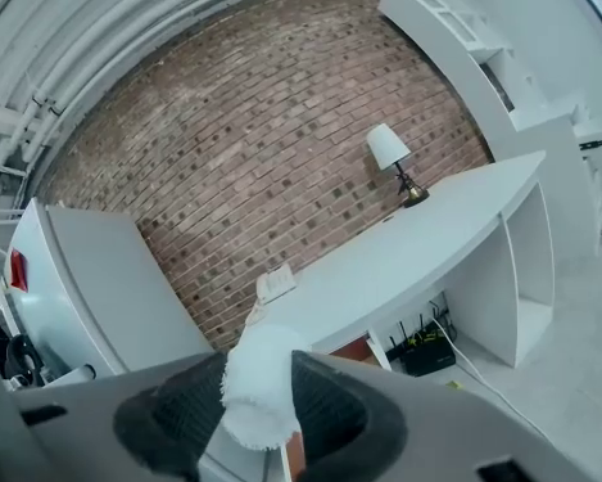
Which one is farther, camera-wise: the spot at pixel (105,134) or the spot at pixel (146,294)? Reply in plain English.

The spot at pixel (105,134) is further.

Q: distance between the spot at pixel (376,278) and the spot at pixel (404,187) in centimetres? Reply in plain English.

approx 63.0 centimetres

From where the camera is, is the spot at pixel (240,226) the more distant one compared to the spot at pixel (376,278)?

yes

